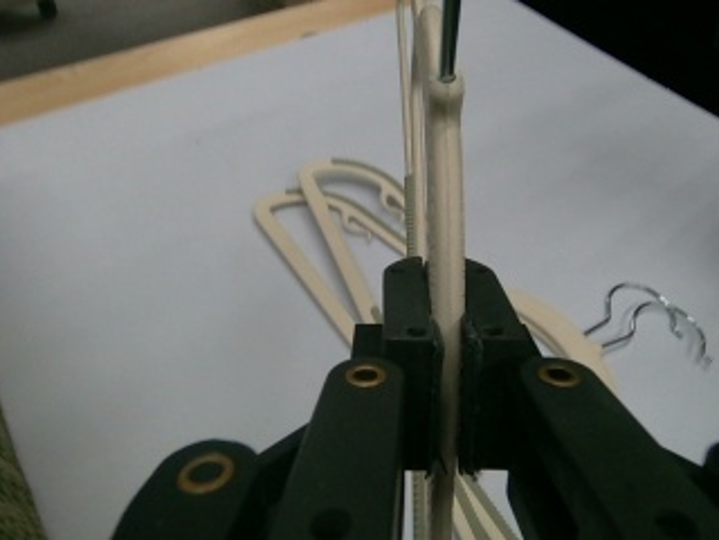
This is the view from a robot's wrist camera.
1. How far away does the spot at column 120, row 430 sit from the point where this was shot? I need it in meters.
Approximately 0.261 meters
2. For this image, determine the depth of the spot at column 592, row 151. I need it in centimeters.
Approximately 42.5 centimeters
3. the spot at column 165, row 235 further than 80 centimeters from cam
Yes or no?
No
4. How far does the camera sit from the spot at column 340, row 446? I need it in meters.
Approximately 0.059 meters
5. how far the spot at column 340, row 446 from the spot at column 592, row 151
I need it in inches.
Approximately 17.4 inches
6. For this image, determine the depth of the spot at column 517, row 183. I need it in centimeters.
Approximately 39.4 centimeters
